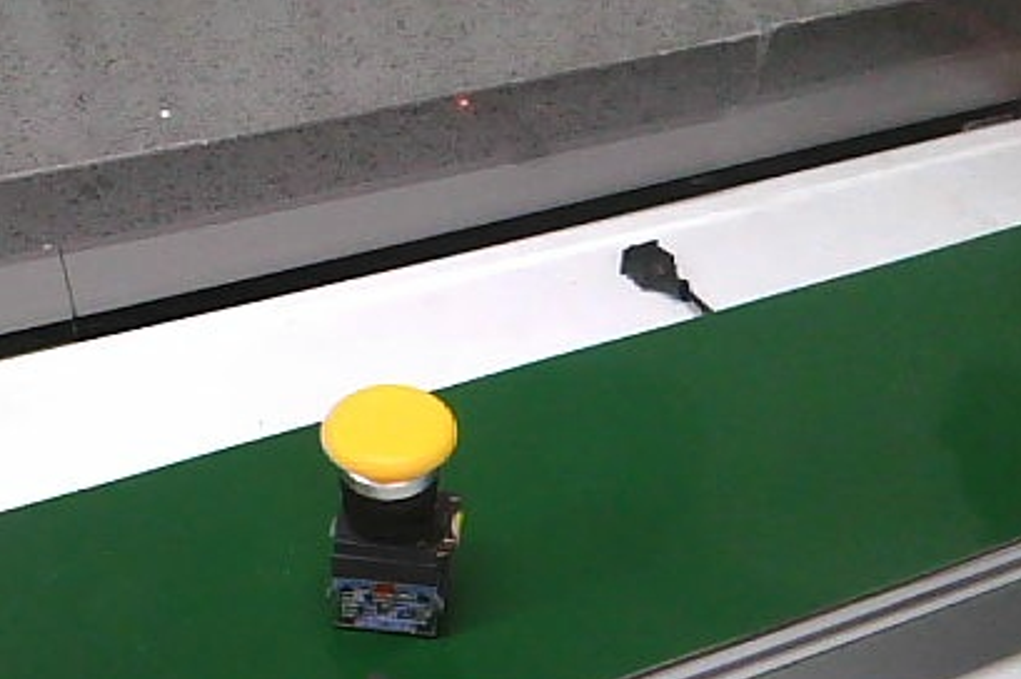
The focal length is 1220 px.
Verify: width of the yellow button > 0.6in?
yes
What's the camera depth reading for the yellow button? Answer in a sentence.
The distance from the camera to the yellow button is 13.0in.
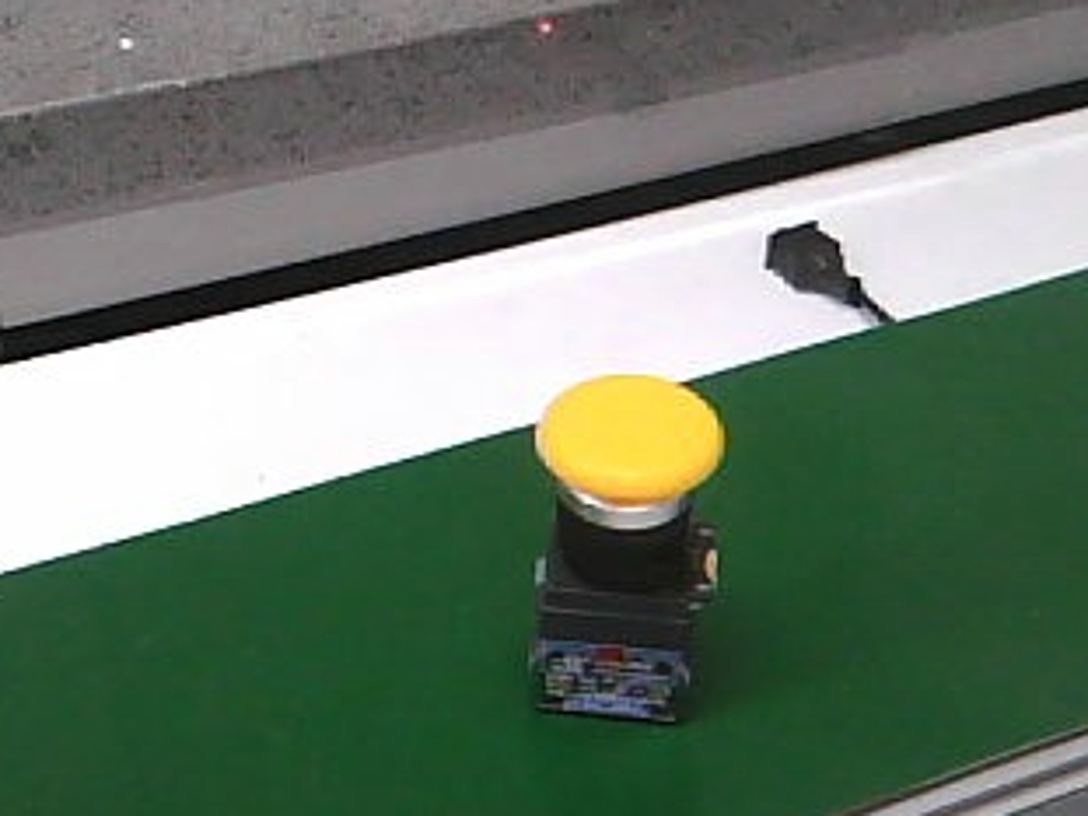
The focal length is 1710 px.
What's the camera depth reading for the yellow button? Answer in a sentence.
The distance from the camera to the yellow button is 13.5in.
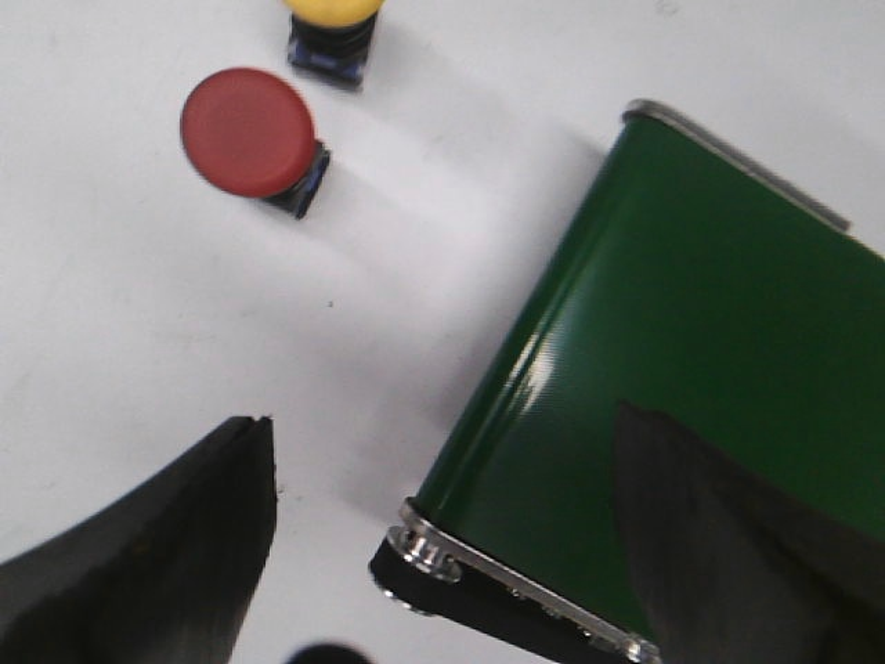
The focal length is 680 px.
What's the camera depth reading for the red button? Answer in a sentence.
The distance from the camera to the red button is 7.8in.
